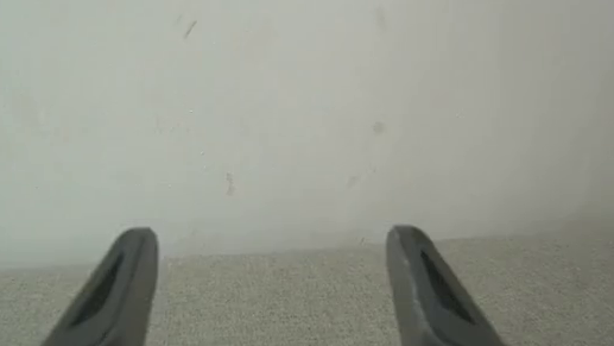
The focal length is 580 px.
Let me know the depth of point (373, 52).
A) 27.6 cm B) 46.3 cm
B
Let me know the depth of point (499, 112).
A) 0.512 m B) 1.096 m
A
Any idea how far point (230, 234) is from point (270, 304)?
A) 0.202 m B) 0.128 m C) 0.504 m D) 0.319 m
A
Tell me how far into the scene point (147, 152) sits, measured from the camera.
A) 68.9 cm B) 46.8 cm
B
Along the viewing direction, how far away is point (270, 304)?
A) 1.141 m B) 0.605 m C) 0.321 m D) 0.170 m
C
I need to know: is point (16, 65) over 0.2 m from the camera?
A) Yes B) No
A
